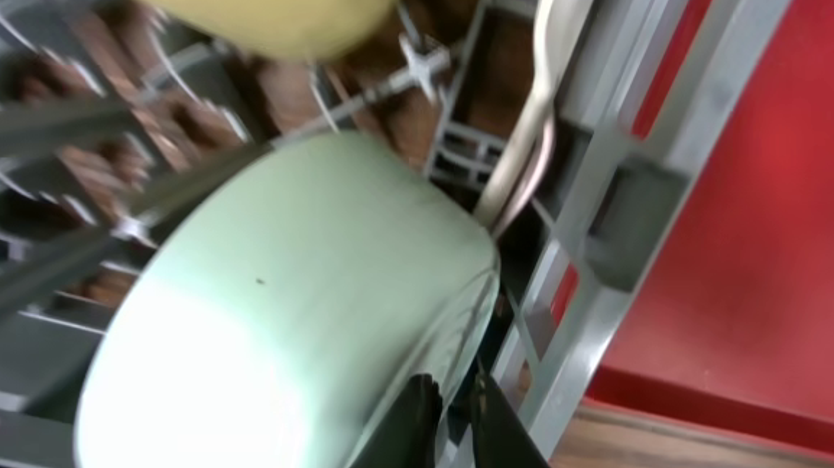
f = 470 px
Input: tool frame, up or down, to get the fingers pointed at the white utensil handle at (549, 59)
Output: Up.
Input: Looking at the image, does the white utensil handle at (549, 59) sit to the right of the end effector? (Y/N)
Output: Y.
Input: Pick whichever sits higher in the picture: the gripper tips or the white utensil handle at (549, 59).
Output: The white utensil handle at (549, 59).
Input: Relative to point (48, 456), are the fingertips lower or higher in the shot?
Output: Higher.
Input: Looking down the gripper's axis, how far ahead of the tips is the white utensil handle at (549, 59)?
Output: 7.0 cm.
